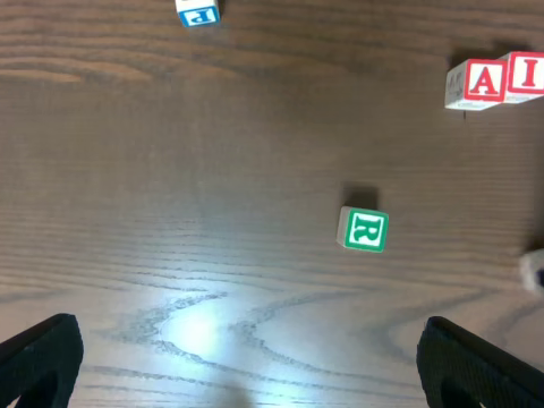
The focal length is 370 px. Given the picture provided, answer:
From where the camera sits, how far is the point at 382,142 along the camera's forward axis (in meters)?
0.308

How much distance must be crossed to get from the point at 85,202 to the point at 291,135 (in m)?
0.186

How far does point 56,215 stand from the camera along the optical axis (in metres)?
0.308

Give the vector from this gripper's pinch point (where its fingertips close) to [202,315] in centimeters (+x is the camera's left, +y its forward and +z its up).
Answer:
(5.3, 22.0, -6.3)

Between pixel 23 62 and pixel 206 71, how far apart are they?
160 millimetres

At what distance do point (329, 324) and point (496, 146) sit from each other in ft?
0.658

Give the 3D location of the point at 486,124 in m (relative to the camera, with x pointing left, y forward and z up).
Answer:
(-0.173, 0.309, 0.065)

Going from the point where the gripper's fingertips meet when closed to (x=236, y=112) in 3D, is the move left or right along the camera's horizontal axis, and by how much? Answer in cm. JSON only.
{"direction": "left", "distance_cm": 2.2}

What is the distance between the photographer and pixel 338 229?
1.021 ft

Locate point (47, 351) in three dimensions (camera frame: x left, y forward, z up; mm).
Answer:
(50, 77, -33)

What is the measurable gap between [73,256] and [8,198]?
77 millimetres

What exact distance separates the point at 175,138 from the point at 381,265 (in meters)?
0.203

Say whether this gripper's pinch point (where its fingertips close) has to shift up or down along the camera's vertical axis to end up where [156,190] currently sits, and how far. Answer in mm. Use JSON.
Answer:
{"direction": "up", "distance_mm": 45}

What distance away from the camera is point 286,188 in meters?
0.309

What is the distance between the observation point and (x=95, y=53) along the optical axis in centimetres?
30.0

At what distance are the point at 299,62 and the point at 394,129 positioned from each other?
0.312 ft

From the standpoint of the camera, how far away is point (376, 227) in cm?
28.1

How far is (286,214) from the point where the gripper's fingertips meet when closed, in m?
0.218

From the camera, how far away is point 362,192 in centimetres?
31.1

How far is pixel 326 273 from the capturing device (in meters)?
0.314

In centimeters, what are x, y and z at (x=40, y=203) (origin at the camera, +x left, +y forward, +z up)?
(20.3, 30.7, 0.1)

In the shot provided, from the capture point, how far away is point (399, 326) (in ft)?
1.042
